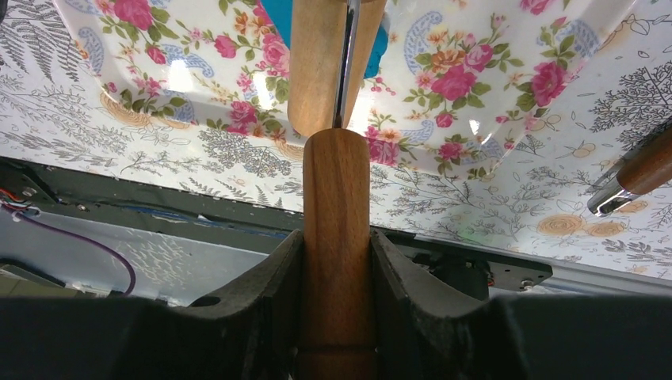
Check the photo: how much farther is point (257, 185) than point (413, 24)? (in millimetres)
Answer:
159
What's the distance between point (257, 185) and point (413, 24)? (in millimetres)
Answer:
219
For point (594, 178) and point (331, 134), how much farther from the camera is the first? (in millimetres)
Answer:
130
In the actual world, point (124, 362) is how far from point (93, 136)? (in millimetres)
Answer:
369
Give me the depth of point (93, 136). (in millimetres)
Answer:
322
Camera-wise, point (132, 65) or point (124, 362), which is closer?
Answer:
point (124, 362)
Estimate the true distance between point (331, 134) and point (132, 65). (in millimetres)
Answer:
192
